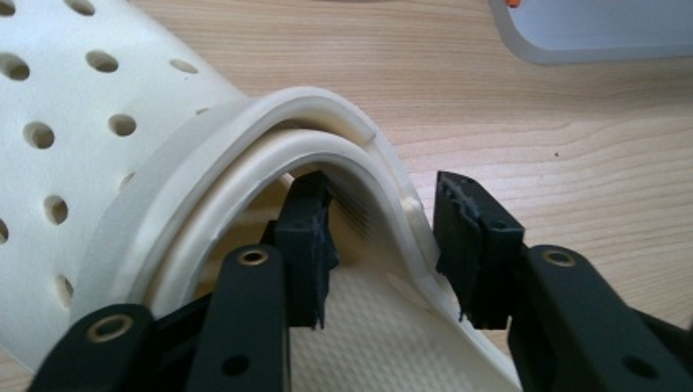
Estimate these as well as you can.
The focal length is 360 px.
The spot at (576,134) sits 202 mm from the camera.
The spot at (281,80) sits 180 mm from the camera.
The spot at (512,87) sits 204 mm from the camera.
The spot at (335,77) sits 186 mm from the camera.
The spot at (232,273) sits 69 mm from the camera.
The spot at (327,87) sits 183 mm from the camera.
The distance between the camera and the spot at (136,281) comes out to 69 mm.
